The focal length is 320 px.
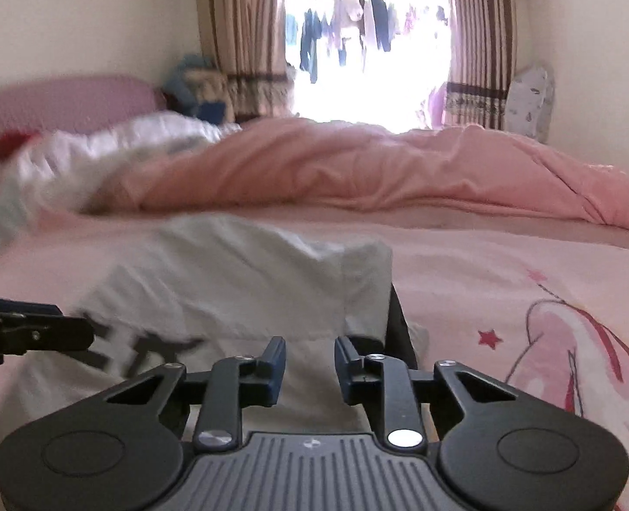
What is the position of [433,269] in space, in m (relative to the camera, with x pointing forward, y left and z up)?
(0.347, -0.132, -0.014)

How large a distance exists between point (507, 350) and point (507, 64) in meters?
2.334

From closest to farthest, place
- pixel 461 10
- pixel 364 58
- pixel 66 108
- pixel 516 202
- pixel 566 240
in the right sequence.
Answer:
pixel 566 240
pixel 516 202
pixel 66 108
pixel 461 10
pixel 364 58

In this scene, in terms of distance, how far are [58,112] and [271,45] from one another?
146.0 cm

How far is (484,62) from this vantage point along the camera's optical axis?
1.714 m

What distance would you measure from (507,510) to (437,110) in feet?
8.147

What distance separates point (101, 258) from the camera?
421 mm

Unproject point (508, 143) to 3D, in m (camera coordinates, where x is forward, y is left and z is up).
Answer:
(0.639, -0.458, 0.271)

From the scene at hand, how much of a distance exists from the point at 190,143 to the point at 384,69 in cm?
240.4

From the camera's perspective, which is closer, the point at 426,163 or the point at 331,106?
the point at 426,163

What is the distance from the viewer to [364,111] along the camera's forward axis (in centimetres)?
271.1

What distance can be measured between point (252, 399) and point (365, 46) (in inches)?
121.63

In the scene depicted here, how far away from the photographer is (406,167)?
642 mm

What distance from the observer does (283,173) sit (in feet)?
2.121

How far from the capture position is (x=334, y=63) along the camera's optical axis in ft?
8.849

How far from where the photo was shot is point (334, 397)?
0.170 meters

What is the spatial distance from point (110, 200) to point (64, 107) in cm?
91.8

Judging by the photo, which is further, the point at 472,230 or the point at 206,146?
the point at 206,146

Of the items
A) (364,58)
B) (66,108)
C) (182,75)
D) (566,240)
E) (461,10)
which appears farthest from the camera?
(364,58)

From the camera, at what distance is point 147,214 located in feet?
2.124

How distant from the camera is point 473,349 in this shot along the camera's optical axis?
0.770 feet

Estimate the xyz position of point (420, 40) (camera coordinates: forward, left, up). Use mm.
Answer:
(2221, -899, 1846)
